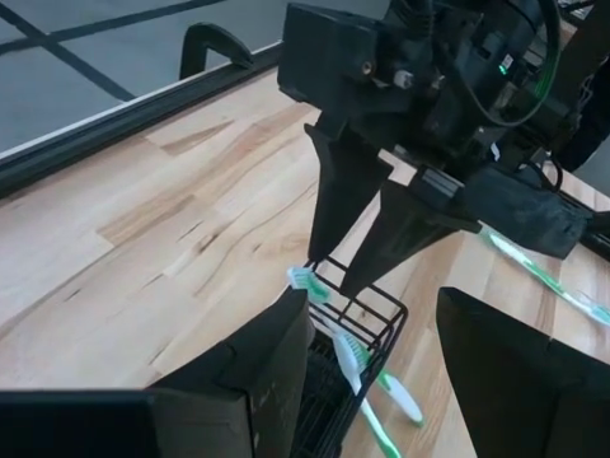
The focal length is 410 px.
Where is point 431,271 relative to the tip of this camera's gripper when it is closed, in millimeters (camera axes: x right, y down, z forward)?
(119, 26, 333)

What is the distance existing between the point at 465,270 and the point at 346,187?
0.920 ft

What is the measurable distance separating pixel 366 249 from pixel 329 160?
0.175ft

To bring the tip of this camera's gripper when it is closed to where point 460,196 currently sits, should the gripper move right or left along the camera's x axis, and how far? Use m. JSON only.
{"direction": "right", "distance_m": 0.048}

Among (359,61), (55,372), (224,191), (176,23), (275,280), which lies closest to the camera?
(359,61)

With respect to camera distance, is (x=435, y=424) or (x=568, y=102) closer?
(x=435, y=424)

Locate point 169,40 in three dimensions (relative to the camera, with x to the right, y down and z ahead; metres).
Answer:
(-0.696, -0.979, 2.201)

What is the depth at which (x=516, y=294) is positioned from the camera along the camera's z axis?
0.454 m

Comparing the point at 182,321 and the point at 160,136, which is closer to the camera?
the point at 182,321

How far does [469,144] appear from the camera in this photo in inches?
6.95

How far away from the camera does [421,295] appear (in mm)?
414

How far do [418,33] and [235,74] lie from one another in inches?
17.93

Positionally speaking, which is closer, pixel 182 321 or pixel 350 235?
pixel 182 321

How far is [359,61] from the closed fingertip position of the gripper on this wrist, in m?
0.081

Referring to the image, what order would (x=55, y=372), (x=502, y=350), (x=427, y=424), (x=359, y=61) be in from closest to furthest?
(x=502, y=350) < (x=359, y=61) < (x=55, y=372) < (x=427, y=424)

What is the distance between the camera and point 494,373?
0.240ft

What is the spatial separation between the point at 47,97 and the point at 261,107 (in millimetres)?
1525

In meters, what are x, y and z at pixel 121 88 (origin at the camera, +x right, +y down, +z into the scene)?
(-0.786, -0.606, 1.846)

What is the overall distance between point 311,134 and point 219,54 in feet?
1.352

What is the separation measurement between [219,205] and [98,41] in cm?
201.7

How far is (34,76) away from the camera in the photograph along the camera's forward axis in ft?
5.736

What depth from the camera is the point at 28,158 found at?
0.373 m

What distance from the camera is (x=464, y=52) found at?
164 millimetres

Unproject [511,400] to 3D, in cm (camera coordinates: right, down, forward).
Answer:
(3.6, 2.9, 6.7)

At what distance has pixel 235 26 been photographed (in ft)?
8.178

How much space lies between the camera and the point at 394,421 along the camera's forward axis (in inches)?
12.67

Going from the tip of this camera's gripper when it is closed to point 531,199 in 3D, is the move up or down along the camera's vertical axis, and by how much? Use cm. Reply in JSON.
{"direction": "up", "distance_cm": 3.1}
